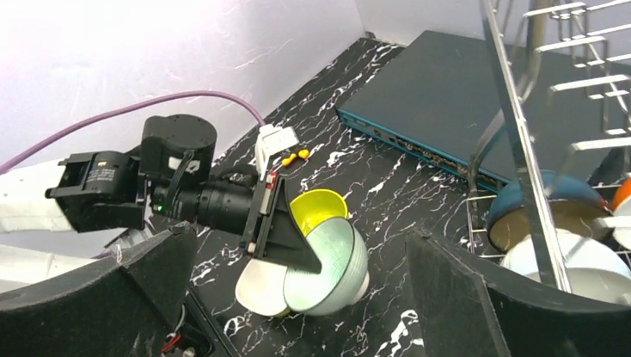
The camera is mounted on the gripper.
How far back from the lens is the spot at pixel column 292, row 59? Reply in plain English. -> Somewhere near 90.6 centimetres.
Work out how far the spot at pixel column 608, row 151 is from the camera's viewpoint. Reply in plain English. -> It's 49.6 centimetres away.
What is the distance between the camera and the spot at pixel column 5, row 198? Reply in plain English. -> Roughly 36.2 centimetres.
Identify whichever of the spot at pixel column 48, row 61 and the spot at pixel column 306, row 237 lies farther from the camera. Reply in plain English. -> The spot at pixel column 48, row 61 is further.
